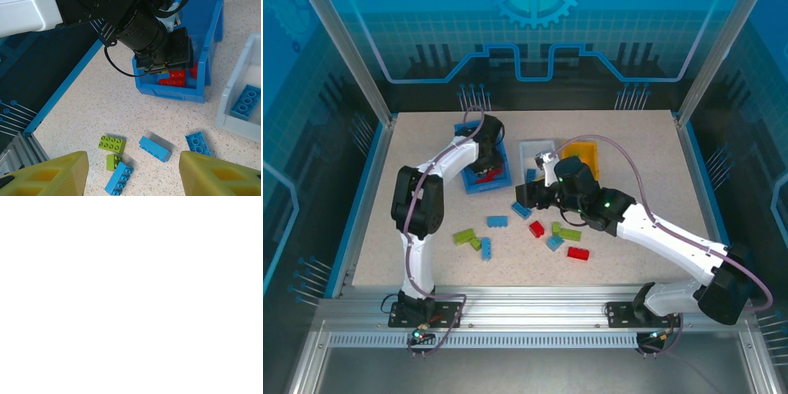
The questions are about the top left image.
Operator: The blue brick seen at [245, 102] is on the left or the right of the end effector?
Robot: right
Operator: What's the camera's distance to the blue brick seen at [245, 102] in centimetres?
Robot: 30.1 cm
